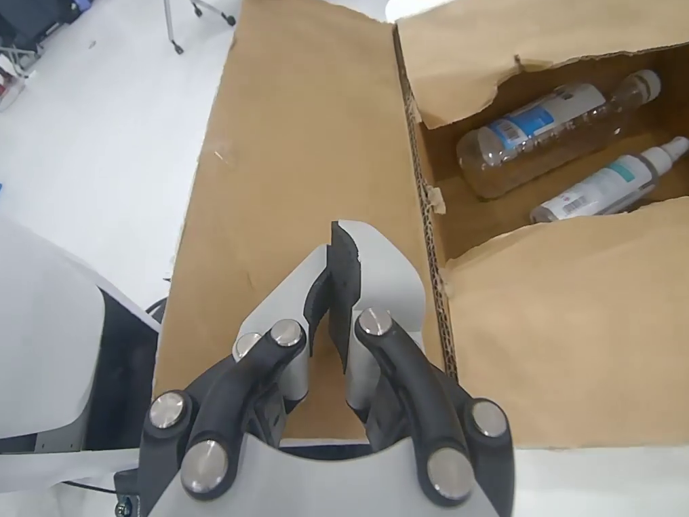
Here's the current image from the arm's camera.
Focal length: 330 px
<question>What's the span of the bottle at (496,158) along its longest direction? Round it.</question>
<answer>19cm.</answer>
